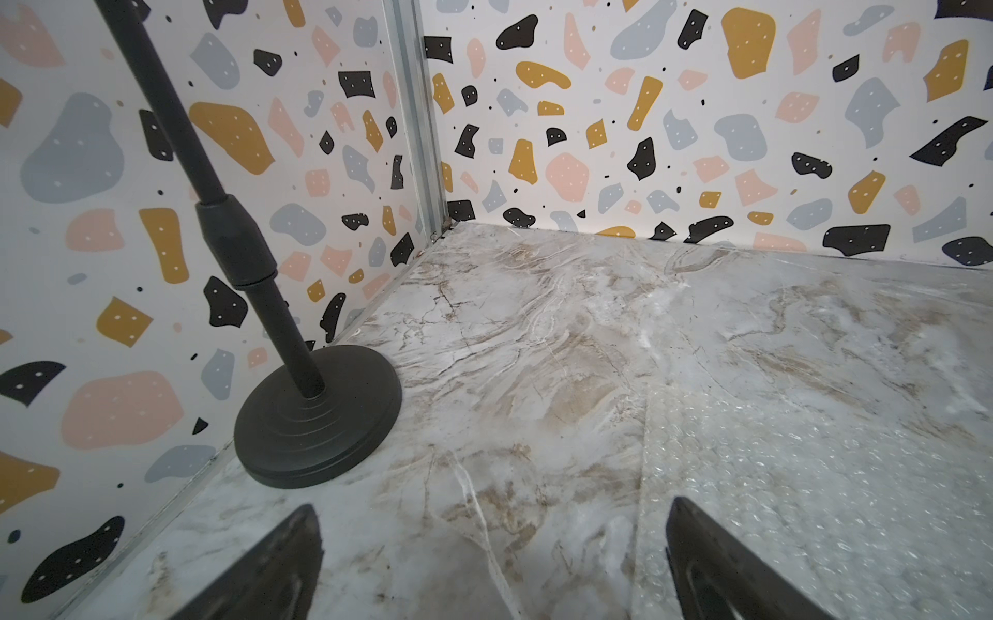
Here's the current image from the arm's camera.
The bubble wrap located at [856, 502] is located 0.226 m from the end effector's fingertips.
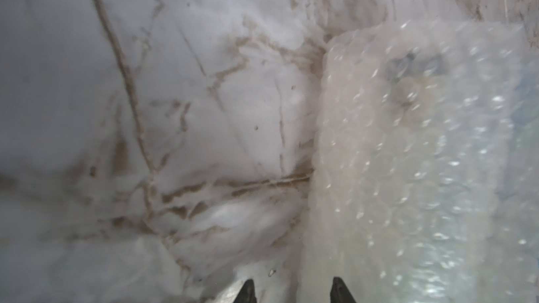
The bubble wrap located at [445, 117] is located 0.091 m from the end effector's fingertips.
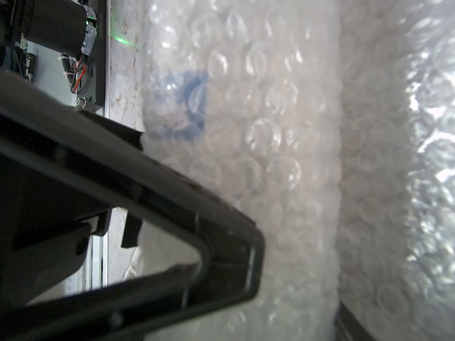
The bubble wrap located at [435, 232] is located 0.080 m from the end effector's fingertips.
